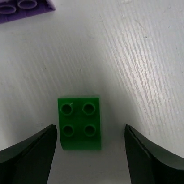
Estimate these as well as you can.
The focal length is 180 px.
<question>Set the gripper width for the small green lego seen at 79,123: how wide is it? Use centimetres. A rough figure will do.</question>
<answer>Something like 3 centimetres.</answer>
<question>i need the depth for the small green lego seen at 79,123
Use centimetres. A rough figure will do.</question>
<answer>Maybe 13 centimetres.</answer>
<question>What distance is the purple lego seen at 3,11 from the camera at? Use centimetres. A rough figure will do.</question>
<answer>About 12 centimetres.</answer>
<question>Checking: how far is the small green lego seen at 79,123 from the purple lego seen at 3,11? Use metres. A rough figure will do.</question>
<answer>Best guess: 0.10 metres.</answer>
